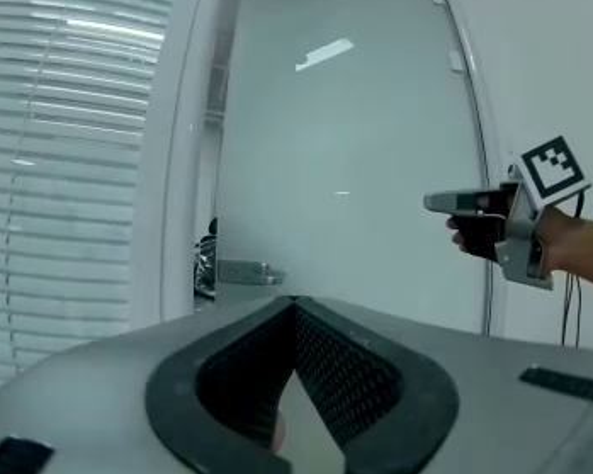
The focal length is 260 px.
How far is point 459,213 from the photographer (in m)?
0.278

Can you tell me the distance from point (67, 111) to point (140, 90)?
0.345 feet

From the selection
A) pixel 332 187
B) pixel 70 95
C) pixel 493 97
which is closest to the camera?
pixel 70 95

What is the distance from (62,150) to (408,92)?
2.704 feet

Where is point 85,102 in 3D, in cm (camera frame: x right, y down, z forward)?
(-28.3, -16.4, 24.7)

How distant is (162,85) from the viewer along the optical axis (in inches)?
11.54

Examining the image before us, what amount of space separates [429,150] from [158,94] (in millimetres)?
693

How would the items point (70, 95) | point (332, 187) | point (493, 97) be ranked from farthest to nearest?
point (493, 97)
point (332, 187)
point (70, 95)

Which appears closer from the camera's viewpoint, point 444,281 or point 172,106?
point 172,106

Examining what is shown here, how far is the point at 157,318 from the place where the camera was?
326 mm

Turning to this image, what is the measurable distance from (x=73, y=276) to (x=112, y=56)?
307 millimetres

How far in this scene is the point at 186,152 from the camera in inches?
12.59

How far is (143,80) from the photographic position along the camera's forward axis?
0.917ft

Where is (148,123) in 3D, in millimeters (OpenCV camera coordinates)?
(-204, -148, 294)

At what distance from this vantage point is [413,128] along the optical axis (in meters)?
0.654

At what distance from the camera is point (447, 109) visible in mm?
703

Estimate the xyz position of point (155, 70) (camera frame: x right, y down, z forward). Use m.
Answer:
(-0.205, -0.230, 0.284)

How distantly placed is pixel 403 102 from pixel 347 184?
12.43 inches

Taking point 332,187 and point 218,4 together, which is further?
point 332,187

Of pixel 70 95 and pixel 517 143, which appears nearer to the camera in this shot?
pixel 70 95

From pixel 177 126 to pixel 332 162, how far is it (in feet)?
1.257

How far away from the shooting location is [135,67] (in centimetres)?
27.0

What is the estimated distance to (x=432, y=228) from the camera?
0.678 meters
